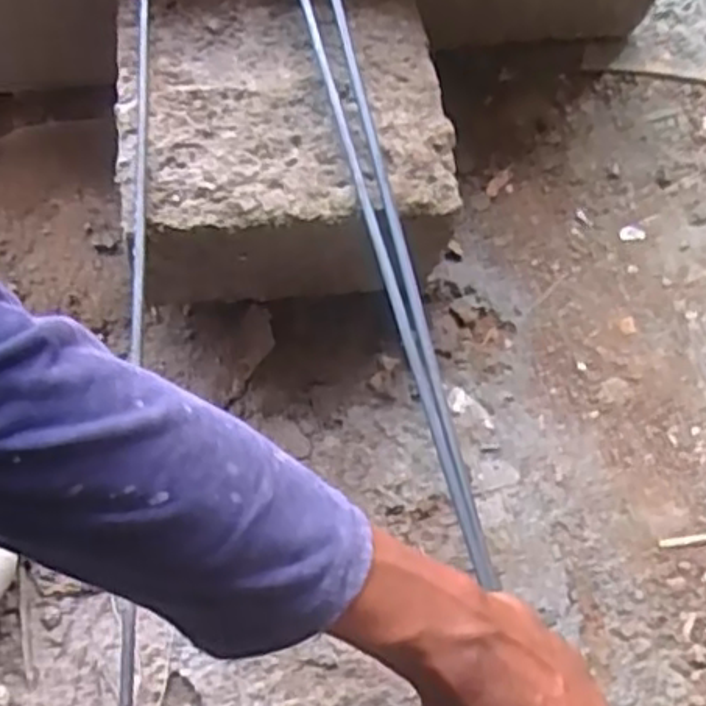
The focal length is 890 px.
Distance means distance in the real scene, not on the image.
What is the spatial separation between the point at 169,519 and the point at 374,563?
0.102m

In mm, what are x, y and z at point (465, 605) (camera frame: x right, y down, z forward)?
(48, 109, 390)

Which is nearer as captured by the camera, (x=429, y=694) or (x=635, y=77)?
(x=429, y=694)

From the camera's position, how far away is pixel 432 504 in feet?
1.848

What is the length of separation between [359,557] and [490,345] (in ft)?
0.923

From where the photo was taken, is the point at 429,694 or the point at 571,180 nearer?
the point at 429,694

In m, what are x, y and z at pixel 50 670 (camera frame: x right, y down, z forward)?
(-0.189, 0.197, 0.541)

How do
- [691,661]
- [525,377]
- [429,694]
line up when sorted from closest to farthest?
[429,694] < [691,661] < [525,377]

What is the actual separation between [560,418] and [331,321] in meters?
0.164

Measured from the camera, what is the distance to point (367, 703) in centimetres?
51.9

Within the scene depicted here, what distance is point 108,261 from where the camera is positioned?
610 millimetres

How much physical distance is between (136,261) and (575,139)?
0.343 m

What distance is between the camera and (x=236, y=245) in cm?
51.8

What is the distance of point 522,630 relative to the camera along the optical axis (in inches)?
16.55

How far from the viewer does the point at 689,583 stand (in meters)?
0.554

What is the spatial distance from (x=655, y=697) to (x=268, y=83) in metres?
0.425

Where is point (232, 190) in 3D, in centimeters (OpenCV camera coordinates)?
(-6.9, -9.2, 49.9)

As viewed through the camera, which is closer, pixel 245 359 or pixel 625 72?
pixel 245 359

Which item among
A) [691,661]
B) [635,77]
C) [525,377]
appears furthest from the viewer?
[635,77]

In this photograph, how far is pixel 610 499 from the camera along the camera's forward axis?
0.566 m

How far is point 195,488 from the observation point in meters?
0.302

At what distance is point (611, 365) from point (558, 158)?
0.157 metres

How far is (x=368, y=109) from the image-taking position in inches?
21.11
